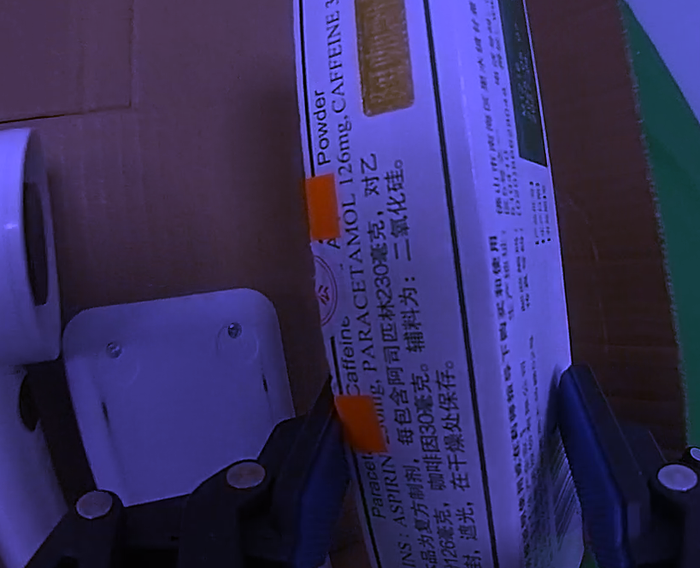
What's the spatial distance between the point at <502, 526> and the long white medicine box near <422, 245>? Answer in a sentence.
Taking depth into account, the point at <502, 526> and the long white medicine box near <422, 245> are 5.7 cm apart.

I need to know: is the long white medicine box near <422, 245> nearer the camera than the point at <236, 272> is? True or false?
true

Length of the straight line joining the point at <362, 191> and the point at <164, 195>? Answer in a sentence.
The vector from the point at <362, 191> to the point at <164, 195> has a length of 8.8 cm.

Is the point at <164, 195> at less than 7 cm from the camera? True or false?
false

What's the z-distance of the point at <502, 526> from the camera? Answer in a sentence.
The distance from the camera to the point at <502, 526> comes out to 9.3 cm.

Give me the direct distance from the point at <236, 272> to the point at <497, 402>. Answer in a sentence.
The estimated distance from the point at <497, 402> to the point at <236, 272> is 10.3 cm.

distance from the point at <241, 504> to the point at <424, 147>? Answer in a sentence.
The Euclidean distance from the point at <241, 504> to the point at <424, 147> measures 6.8 cm.

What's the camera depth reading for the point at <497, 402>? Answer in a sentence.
Measured from the camera, the point at <497, 402> is 9.0 cm away.

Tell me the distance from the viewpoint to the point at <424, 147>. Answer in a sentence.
From where the picture was taken, the point at <424, 147> is about 8.9 cm away.

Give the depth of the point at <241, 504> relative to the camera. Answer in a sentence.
From the lens, the point at <241, 504> is about 8.0 cm away.

